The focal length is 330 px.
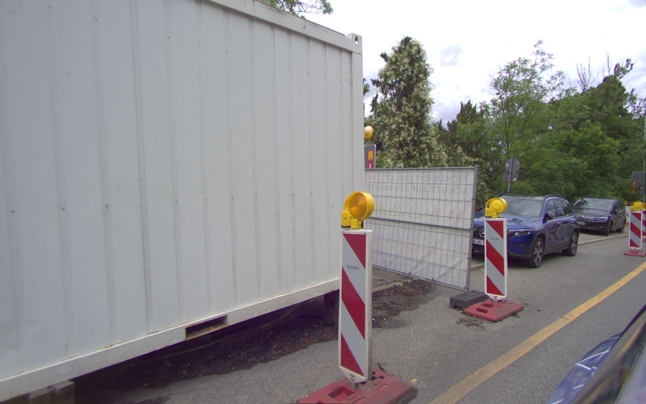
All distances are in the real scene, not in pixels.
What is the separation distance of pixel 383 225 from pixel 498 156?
16138 millimetres

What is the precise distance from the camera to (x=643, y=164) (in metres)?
27.1

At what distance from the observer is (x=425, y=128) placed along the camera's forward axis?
49.9 ft

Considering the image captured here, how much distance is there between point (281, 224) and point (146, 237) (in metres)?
1.19

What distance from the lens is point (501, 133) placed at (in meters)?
18.4

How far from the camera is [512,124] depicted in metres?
18.2

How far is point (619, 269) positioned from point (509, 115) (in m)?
13.9

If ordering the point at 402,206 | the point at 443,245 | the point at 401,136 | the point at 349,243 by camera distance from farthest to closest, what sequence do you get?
1. the point at 401,136
2. the point at 349,243
3. the point at 402,206
4. the point at 443,245

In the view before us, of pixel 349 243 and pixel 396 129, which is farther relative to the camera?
pixel 396 129

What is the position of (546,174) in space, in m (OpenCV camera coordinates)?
(12.89, -1.26, 18.92)

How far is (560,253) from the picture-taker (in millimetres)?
9482

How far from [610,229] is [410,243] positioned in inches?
572

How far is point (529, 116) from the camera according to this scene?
17.8m

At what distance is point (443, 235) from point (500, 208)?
570cm

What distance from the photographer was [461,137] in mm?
21076

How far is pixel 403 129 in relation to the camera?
15.0 m

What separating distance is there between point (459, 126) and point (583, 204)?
831 cm

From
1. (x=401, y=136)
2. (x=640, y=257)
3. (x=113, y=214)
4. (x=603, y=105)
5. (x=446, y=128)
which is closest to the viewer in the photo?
(x=113, y=214)

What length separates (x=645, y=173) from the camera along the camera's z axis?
24877mm

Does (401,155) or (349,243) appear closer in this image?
(349,243)

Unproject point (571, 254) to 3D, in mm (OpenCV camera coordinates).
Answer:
(7101, 1523, 9373)

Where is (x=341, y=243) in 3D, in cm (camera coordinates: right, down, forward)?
(47, 92, 697)
